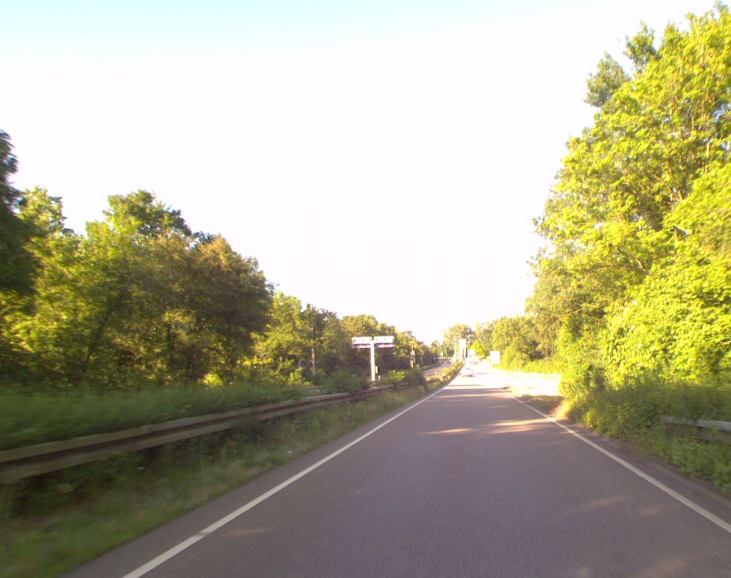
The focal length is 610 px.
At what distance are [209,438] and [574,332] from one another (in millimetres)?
29498

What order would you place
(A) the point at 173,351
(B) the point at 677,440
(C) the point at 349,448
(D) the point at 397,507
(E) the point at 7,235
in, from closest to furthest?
(D) the point at 397,507, (B) the point at 677,440, (C) the point at 349,448, (E) the point at 7,235, (A) the point at 173,351

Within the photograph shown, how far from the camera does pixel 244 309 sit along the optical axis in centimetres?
3473

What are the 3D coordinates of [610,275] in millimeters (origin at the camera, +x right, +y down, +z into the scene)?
(10958, -569, 25935)

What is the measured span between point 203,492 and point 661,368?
11.6m

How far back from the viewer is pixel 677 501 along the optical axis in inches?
251

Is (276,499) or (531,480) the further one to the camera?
(531,480)

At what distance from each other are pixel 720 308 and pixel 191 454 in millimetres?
11273

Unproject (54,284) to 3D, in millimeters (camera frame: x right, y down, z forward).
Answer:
(-14358, 30, 31114)

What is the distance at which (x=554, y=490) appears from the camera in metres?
7.26

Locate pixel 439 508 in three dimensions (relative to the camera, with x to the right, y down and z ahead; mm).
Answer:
(846, 2435, 6503)

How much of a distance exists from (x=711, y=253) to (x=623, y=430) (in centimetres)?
579

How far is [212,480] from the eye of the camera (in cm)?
879

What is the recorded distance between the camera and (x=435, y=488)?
7.71 metres

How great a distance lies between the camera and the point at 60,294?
31.8m

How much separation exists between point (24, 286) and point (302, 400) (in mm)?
10765

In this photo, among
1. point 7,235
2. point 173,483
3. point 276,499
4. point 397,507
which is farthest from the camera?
point 7,235

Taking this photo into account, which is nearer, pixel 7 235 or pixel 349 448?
pixel 349 448

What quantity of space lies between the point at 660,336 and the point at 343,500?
11110mm

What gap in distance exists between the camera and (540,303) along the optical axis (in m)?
29.6

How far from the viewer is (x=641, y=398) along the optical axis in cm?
1099

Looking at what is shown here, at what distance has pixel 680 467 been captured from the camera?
7950 millimetres

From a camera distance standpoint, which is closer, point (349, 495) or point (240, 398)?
point (349, 495)
